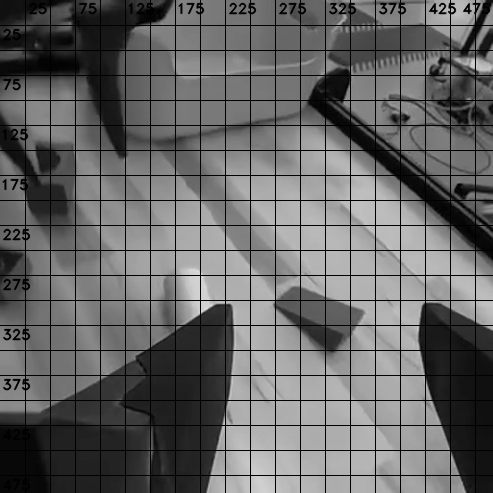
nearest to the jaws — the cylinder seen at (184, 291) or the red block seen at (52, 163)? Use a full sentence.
Relative to the fingertips, the closer of the cylinder seen at (184, 291) and the red block seen at (52, 163) is the cylinder.
